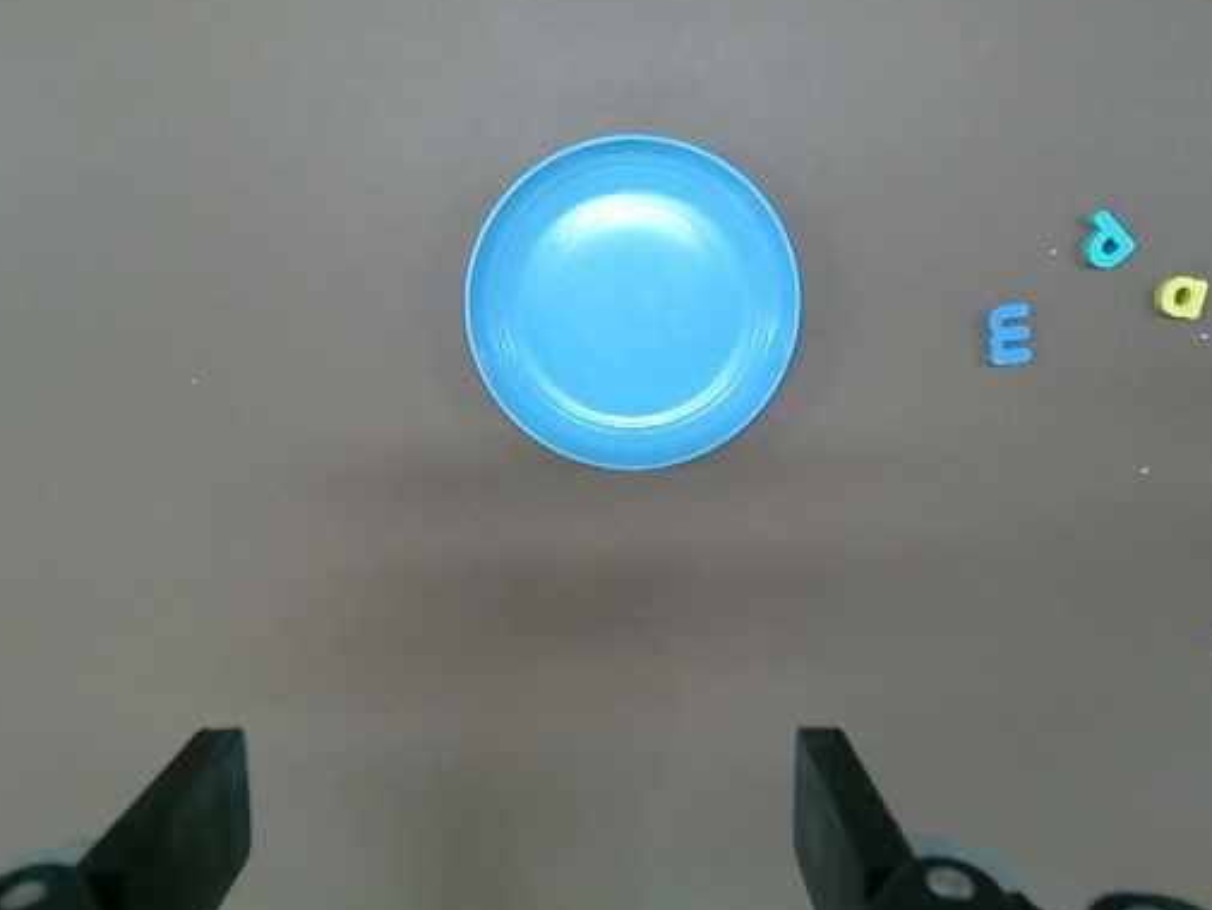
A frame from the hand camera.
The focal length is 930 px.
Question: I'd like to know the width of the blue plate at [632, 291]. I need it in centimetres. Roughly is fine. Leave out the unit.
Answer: 20

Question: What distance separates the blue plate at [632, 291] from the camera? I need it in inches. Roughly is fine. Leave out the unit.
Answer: 22

